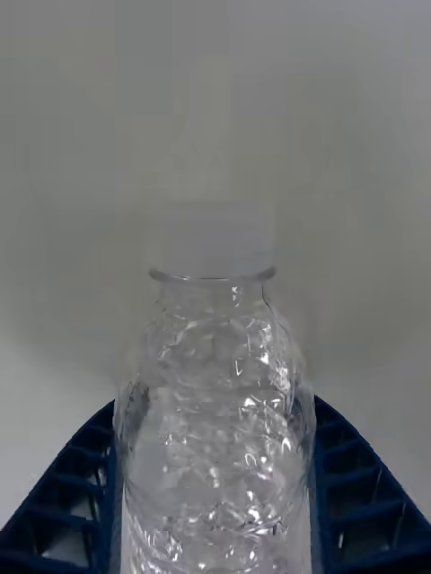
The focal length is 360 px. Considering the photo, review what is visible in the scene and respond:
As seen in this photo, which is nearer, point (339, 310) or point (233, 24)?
point (233, 24)

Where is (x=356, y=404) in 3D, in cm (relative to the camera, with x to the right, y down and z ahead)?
(5.7, 4.5, 13.7)

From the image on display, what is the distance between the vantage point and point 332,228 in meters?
0.119

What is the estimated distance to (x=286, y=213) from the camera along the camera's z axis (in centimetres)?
11.9

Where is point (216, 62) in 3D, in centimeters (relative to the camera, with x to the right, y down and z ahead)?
(0.2, -7.0, 10.7)

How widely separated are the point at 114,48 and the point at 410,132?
0.096m

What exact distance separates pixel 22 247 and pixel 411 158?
0.137 meters

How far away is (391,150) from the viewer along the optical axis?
111 millimetres

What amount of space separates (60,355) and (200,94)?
4.28 inches

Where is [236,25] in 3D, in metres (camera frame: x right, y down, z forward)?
(0.007, -0.079, 0.104)

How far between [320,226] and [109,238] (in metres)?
0.073

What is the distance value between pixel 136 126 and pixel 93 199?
29mm

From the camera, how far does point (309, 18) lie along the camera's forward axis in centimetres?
10.3

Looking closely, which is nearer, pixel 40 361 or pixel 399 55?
pixel 399 55

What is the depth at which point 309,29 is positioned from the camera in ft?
0.339

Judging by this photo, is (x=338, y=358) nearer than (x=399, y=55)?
No

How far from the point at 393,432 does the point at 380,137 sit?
0.366ft

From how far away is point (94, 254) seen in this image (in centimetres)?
12.8

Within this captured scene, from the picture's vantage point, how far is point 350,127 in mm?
110

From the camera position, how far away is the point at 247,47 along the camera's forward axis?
0.106m

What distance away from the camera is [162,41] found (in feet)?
0.350
